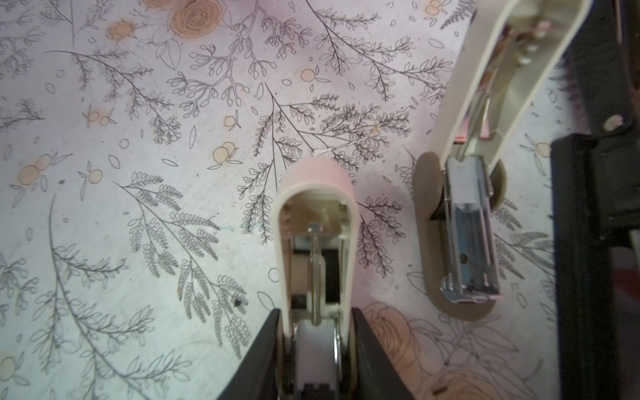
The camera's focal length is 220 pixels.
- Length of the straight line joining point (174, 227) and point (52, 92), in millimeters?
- ~132 mm
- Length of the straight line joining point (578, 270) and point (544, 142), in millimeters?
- ~61 mm
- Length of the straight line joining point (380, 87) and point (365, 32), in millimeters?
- ~42 mm
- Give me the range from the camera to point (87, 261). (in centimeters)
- ~11.5 cm
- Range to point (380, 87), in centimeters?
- ~13.4 cm
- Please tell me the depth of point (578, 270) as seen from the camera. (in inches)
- ~3.7 in
